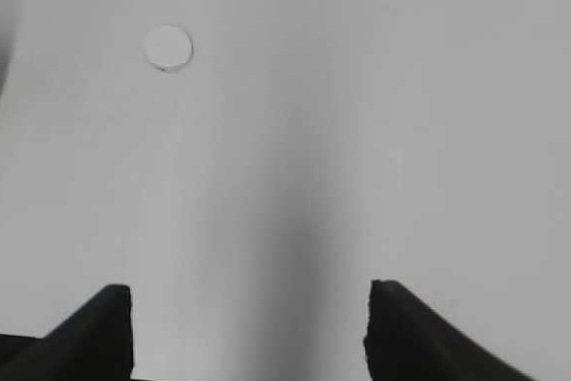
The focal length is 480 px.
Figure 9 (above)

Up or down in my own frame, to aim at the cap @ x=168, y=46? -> up
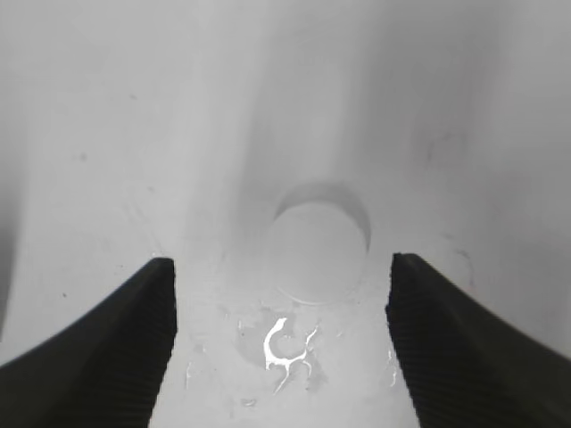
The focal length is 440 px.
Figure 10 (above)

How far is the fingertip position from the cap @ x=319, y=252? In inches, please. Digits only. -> 2.0
